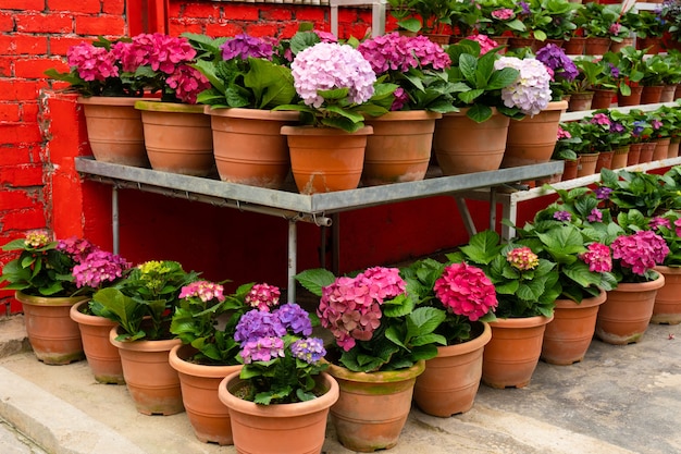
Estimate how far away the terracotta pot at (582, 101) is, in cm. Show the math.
Opposite edges: (569, 101), (592, 101)
True size ≈ 16.5 cm
Size in pixels = 592 - 569 = 23 px
Focal length ≈ 820 px
Depth = focal length * true size / size in pixels = 820 * 16.5 / 23 = 588.3 cm
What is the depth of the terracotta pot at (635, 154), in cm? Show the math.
Opposite edges: (636, 143), (632, 165)
True size ≈ 17.0 cm
Size in pixels = sqrt((636 - 632)^2 + (165 - 143)^2) = 22 px
Depth = focal length * true size / size in pixels = 820 * 17.0 / 22 = 633.6 cm
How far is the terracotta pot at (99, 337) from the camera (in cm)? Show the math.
Opposite edges: (85, 299), (117, 384)
True size ≈ 38.6 cm
Size in pixels = sqrt((117 - 85)^2 + (384 - 299)^2) = 91 px
Depth = focal length * true size / size in pixels = 820 * 38.6 / 91 = 347.8 cm
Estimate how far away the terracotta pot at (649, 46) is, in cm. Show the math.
Opposite edges: (636, 45), (660, 45)
True size ≈ 21.6 cm
Size in pixels = 660 - 636 = 24 px
Depth = focal length * true size / size in pixels = 820 * 21.6 / 24 = 738.0 cm
